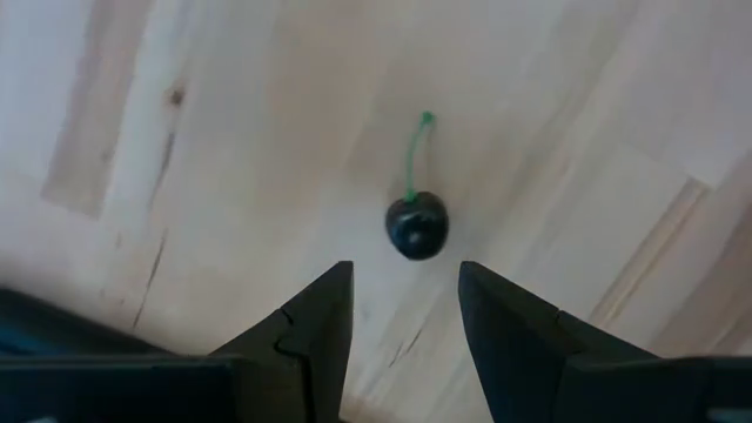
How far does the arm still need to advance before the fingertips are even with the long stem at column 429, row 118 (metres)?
0.050 m from the fingertips.
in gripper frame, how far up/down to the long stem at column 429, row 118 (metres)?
Move the gripper 0.041 m up.
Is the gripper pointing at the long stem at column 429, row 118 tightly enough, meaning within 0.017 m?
No
